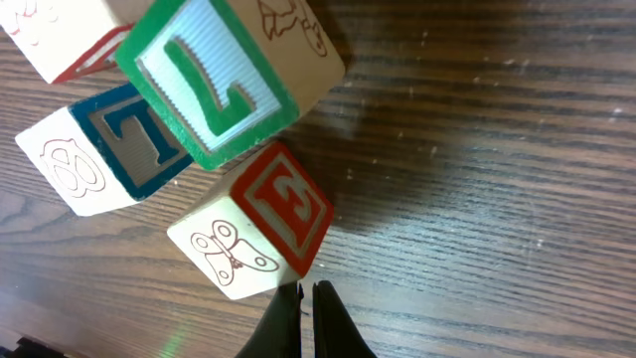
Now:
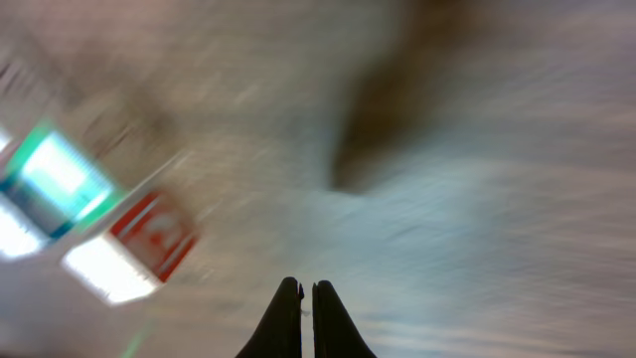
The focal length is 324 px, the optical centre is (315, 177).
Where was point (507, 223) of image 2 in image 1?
out of view
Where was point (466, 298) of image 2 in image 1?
out of view
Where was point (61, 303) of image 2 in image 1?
[117, 282]
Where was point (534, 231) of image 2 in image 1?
out of view
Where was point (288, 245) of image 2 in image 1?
[503, 214]
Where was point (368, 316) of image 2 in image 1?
[592, 334]
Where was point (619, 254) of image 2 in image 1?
out of view
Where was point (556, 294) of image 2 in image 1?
out of view
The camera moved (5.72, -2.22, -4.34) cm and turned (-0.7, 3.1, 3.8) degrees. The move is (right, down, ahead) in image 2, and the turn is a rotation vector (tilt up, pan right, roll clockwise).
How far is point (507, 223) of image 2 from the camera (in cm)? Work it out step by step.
Match in image 1: out of view, so can't triangulate
Depth by eye ≈ 10.2 cm
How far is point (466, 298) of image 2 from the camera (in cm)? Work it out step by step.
Match in image 1: out of view, so can't triangulate
Depth by eye ≈ 12.4 cm
